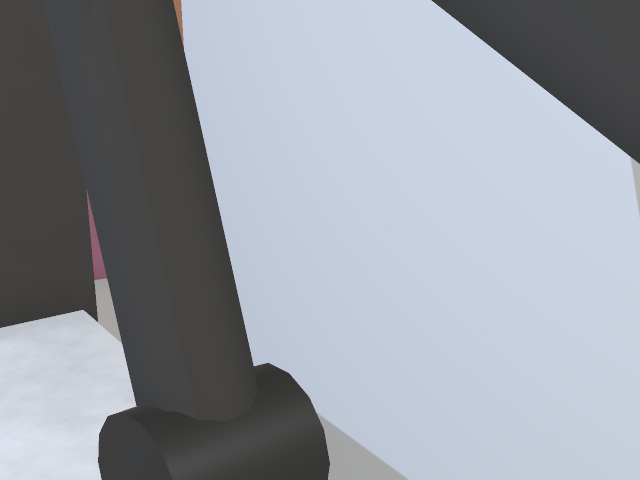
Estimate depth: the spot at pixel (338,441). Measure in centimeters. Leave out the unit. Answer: 86
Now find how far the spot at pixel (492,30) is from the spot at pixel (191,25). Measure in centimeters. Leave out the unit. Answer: 71
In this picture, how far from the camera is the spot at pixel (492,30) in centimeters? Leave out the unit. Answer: 26
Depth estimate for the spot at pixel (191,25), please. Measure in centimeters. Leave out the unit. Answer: 95
